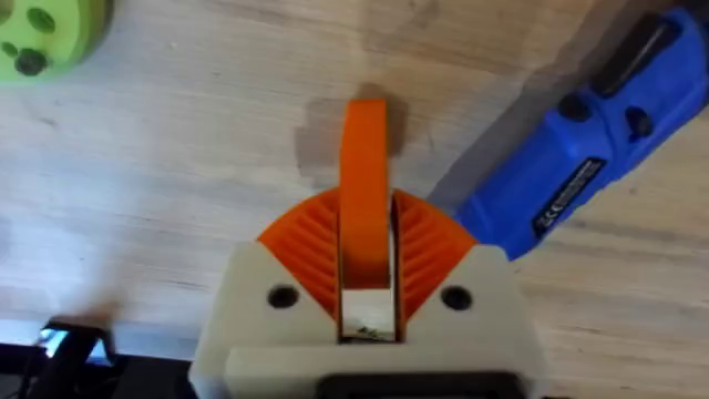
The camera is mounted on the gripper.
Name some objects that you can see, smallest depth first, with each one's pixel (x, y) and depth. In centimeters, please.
black plastic part: [29, 62]; 16.8 cm
black plastic part: [653, 34]; 16.8 cm
green plastic part: [40, 40]; 17.0 cm
blue cordless screwdriver: [656, 81]; 17.2 cm
black plastic part: [640, 123]; 17.8 cm
black plastic part: [572, 106]; 18.7 cm
black plastic part: [61, 372]; 31.6 cm

